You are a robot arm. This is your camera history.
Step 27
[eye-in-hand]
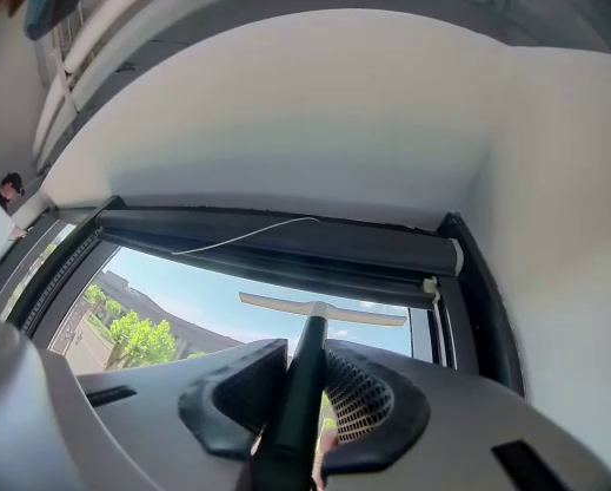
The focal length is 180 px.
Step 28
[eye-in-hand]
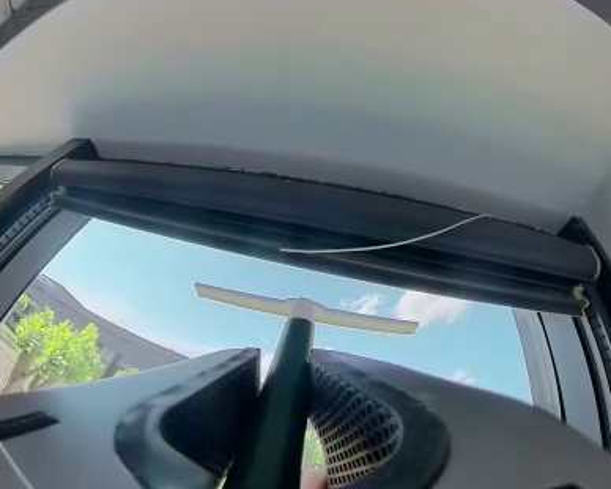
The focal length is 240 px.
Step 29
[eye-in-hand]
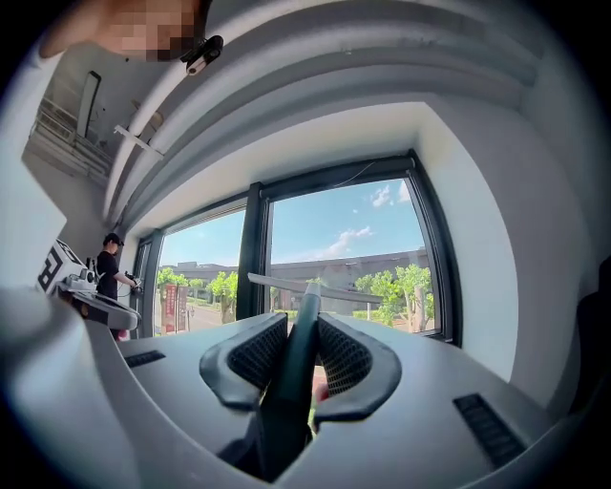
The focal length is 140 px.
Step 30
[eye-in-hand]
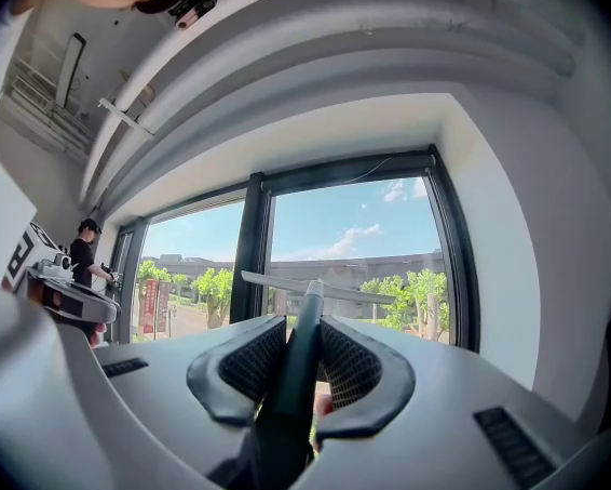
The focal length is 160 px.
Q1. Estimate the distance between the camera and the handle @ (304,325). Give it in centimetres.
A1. 11.4 cm

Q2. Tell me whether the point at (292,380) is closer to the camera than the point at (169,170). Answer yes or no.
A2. yes

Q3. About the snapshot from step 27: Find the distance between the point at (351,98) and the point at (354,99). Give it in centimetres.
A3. 0.3 cm

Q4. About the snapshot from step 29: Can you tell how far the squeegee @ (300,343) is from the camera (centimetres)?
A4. 9.0 cm

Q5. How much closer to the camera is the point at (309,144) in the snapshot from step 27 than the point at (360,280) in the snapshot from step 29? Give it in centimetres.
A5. 38.1 cm

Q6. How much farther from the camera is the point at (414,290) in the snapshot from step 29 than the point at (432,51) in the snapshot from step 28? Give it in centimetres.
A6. 33.8 cm

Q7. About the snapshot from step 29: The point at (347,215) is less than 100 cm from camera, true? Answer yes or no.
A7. yes

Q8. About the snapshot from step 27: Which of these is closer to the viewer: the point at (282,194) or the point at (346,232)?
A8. the point at (346,232)

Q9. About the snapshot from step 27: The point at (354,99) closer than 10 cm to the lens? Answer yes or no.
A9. no

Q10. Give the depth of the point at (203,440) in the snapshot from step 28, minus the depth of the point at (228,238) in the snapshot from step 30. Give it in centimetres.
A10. -89.8 cm

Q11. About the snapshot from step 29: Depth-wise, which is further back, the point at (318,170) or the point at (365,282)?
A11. the point at (318,170)

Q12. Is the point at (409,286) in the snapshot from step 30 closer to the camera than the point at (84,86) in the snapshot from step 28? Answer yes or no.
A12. no

